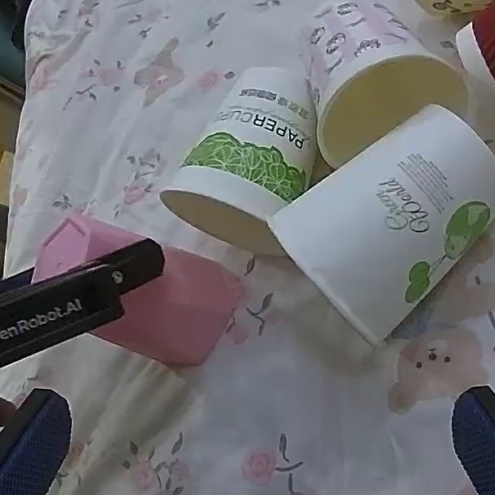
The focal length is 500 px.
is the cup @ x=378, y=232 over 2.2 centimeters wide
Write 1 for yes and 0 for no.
1
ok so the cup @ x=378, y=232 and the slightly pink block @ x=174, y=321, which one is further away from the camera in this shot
The slightly pink block
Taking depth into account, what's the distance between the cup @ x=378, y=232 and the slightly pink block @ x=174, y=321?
Approximately 12.6 centimeters
